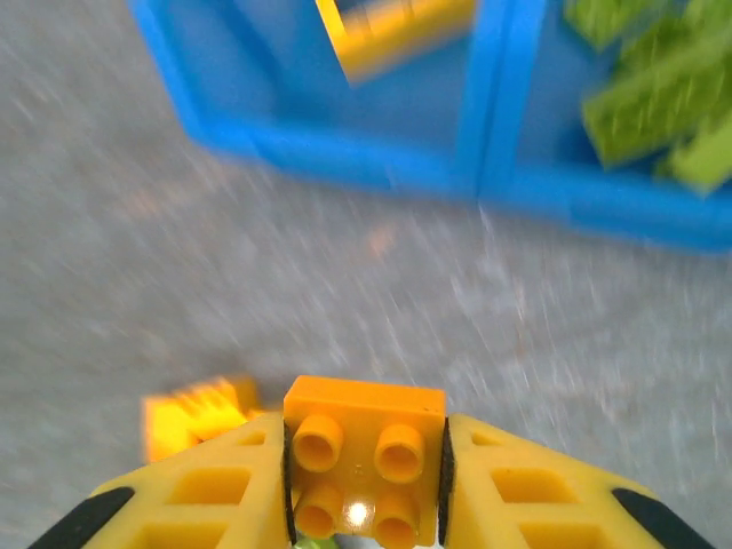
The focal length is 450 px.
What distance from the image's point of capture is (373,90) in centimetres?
27.4

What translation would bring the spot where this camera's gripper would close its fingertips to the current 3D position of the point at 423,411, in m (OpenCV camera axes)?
(0.009, -0.009, -0.010)

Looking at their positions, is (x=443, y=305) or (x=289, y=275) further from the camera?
(x=289, y=275)

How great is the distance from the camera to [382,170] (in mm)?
215

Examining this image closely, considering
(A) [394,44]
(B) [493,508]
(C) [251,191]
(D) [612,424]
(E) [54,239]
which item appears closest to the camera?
(B) [493,508]

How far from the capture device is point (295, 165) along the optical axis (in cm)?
23.4

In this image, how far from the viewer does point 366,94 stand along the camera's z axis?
0.274 m

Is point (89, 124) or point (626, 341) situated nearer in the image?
point (626, 341)

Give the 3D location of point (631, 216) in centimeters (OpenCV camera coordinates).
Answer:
(11.3, -2.3, 19.2)

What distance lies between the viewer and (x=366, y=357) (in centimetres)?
25.8

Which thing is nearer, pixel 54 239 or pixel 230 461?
pixel 230 461

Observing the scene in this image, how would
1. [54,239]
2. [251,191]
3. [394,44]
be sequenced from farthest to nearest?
[54,239]
[251,191]
[394,44]

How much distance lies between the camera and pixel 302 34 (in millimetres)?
286

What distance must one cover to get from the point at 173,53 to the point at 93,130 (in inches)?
6.43

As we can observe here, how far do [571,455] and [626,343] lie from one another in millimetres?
65

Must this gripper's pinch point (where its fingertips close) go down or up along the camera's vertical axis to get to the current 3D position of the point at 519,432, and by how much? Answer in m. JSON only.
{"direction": "down", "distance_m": 0.051}

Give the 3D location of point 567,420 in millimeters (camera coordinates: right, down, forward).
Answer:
(103, 78, 232)

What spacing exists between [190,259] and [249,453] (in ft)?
0.783

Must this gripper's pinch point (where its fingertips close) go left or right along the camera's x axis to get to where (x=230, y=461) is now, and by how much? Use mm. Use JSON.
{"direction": "left", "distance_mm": 23}

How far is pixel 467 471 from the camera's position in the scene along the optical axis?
0.222 ft

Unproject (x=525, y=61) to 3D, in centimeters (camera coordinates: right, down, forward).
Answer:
(5.3, -7.1, 15.1)

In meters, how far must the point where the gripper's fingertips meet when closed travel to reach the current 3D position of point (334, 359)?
0.170

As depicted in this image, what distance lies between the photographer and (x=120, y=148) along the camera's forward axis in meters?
0.310

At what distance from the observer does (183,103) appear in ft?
0.709

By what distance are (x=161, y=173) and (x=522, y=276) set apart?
241 mm

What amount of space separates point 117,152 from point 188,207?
0.072 meters

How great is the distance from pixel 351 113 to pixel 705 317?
22.4cm
